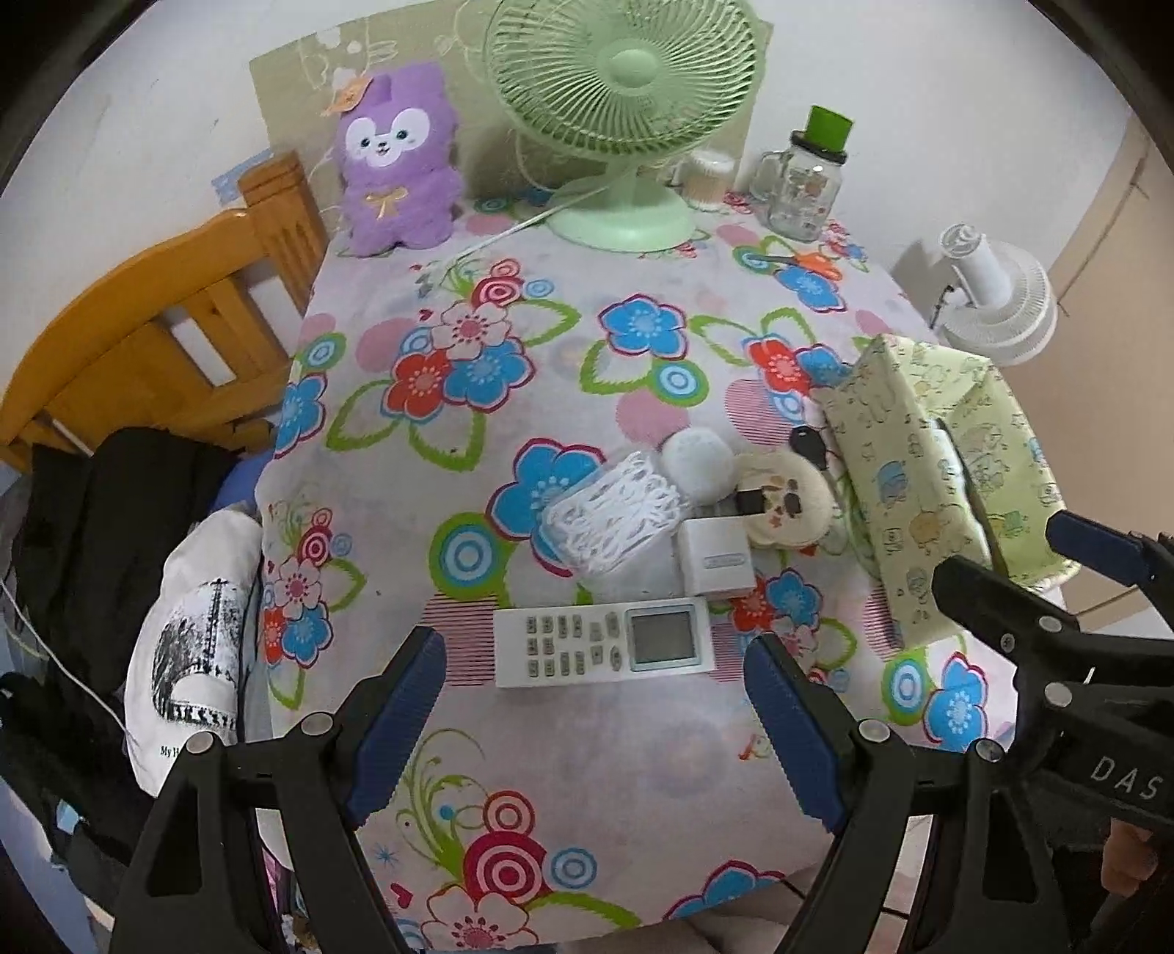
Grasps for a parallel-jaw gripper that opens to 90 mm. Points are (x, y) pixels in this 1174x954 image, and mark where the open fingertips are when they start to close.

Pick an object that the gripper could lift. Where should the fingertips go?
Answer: [[624, 589], [639, 698]]

